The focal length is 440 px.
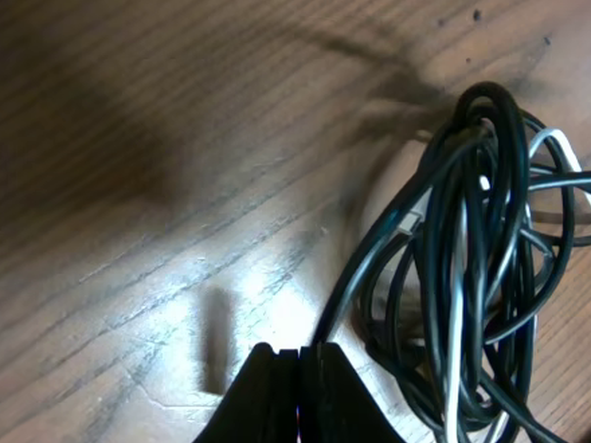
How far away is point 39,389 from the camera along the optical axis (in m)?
0.143

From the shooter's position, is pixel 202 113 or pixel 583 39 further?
pixel 583 39

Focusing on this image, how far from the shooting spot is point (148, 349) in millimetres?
152

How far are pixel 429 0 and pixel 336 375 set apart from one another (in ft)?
0.477

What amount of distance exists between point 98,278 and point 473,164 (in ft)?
0.401

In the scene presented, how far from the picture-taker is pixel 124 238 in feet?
0.469

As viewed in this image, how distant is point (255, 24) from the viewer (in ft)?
0.471

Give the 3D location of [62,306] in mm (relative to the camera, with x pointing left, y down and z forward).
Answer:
(75, 28, 141)

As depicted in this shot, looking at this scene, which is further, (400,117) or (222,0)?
(400,117)

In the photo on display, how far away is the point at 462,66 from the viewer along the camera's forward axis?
0.562 ft

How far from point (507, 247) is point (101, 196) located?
12.5cm

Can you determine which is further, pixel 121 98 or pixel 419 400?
pixel 419 400

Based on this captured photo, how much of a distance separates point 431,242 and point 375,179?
0.158 feet

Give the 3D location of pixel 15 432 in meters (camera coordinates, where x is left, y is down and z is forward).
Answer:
(0.092, 0.070, 0.143)

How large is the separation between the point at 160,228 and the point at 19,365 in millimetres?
62

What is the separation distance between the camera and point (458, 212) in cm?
12.4

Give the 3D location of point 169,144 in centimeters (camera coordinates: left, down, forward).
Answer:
(4.1, -2.5, 14.2)

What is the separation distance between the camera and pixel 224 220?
0.152 meters

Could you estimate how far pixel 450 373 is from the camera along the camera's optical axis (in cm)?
13.1

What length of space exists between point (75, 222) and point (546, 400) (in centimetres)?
23.3

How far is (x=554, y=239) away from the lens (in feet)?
0.624

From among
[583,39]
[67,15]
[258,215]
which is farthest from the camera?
[583,39]

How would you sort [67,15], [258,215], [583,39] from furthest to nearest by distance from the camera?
[583,39]
[258,215]
[67,15]
